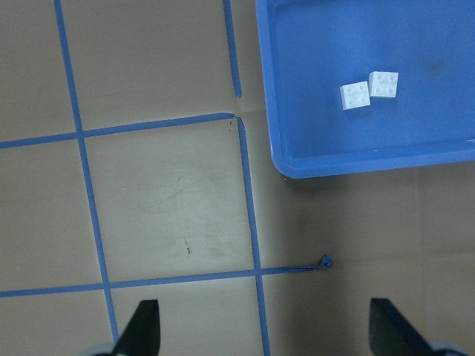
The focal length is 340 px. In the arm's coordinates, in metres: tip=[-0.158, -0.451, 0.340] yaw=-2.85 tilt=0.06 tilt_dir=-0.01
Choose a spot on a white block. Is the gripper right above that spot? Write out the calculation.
White block: at (355, 94)
Going straight down, the gripper lands at: (263, 195)
Error right in the image ≈ 0.123 m
Error up in the image ≈ 0.139 m
Image right, in the arm's axes = (cos(yaw), sin(yaw)) = (cos(-2.85), sin(-2.85)) = (-0.958, -0.287)
Image up, in the arm's axes = (-sin(yaw), cos(yaw)) = (0.287, -0.958)
Move = error right · image right + error up · image up = 0.123 · (-0.958, -0.287) + 0.139 · (0.287, -0.958) = (-0.078, -0.168) m
Target = tip + move = (-0.158, -0.451) + (-0.078, -0.168) = (-0.236, -0.619) m
Distance to move = √((-0.078)² + (-0.168)²) = 0.185 m
Lined up (within 0.02 m)? 0.185 ≥ 0.02, so no
